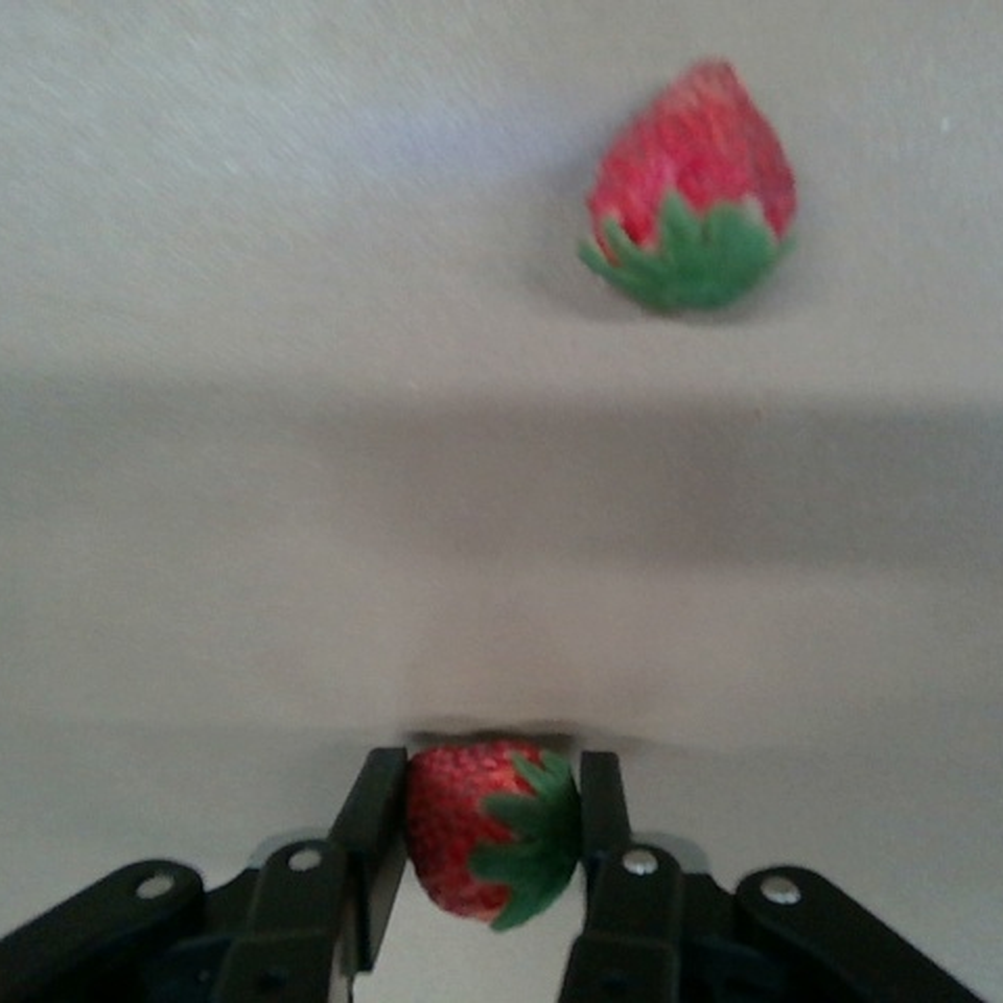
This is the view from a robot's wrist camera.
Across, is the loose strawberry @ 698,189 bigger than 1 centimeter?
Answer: Yep.
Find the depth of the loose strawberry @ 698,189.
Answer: Around 109 millimeters.
